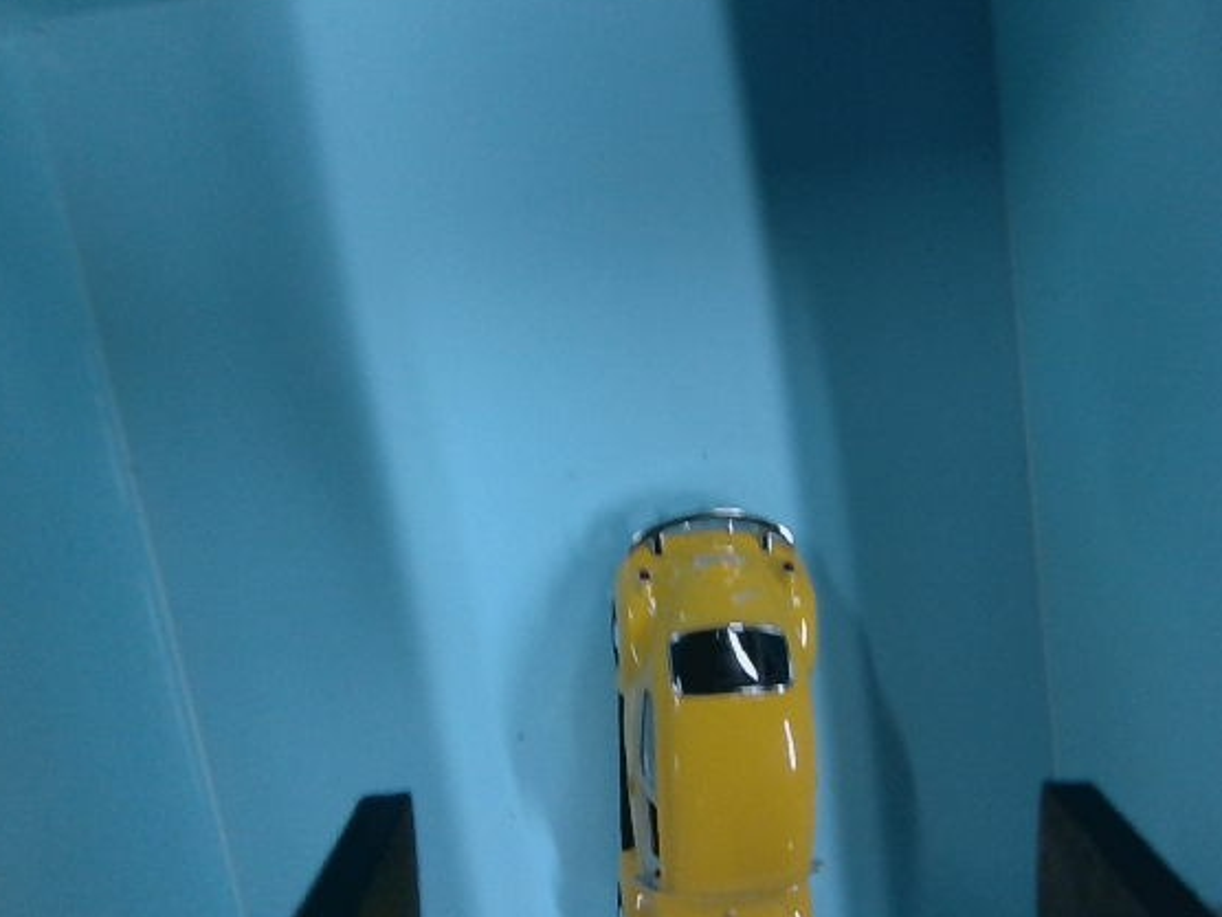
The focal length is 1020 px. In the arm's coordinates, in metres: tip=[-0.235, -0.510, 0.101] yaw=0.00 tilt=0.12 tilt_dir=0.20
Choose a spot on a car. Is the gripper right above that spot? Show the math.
Car: at (715, 630)
Spot straight below the gripper: (664, 678)
Offset right in the picture ≈ 0.012 m
Offset up in the picture ≈ 0.009 m
Picture right, in the arm's axes = (cos(yaw), sin(yaw)) = (cos(0.00), sin(0.00)) = (1.000, 0.000)
Picture up, in the arm's axes = (-sin(yaw), cos(yaw)) = (0.000, 1.000)
Move = offset right · picture right + offset up · picture up = 0.012 · (1.000, 0.000) + 0.009 · (0.000, 1.000) = (0.012, 0.009) m
Target = tip + move = (-0.235, -0.510) + (0.012, 0.009) = (-0.223, -0.501) m
Distance to move = √(0.012² + 0.009²) = 0.015 m
Lined up (within 0.02 m)? 0.015 < 0.02, so yes
